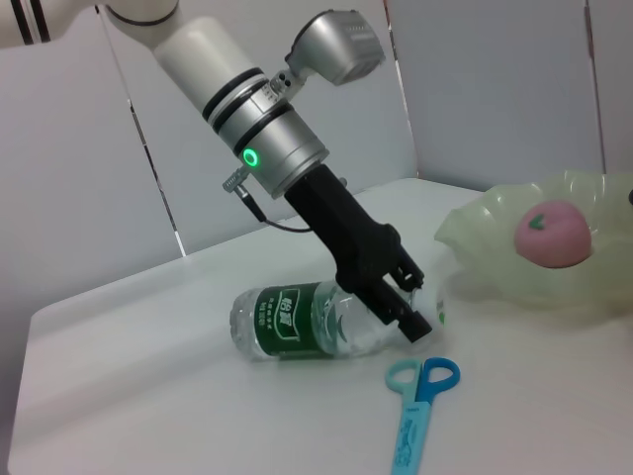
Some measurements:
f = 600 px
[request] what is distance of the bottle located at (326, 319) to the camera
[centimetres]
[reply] 47.4 centimetres
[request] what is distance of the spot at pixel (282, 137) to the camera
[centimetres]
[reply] 41.1 centimetres
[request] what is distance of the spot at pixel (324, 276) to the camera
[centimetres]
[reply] 67.5 centimetres
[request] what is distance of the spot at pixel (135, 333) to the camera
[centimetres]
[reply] 65.7 centimetres
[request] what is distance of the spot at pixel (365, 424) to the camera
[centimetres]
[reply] 40.8 centimetres
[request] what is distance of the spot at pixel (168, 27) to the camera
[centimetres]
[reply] 41.9 centimetres
